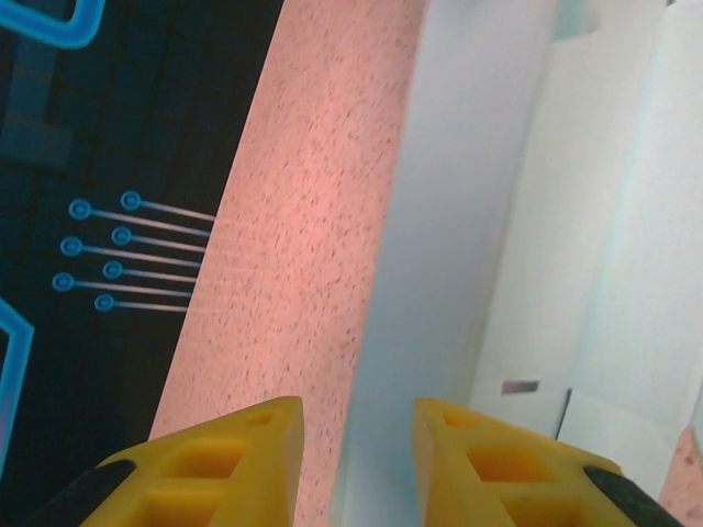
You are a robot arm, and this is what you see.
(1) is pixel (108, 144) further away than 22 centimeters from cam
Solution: Yes
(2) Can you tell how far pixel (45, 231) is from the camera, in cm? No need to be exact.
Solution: I'd estimate 38 centimeters.
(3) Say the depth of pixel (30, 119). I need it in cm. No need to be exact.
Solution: 34 centimeters, roughly.
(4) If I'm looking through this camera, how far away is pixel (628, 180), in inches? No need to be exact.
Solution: Close to 7 inches.
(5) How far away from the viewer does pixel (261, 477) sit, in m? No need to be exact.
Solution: Close to 0.06 meters.
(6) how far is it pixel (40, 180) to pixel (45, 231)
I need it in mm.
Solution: I'd say 46 millimeters.
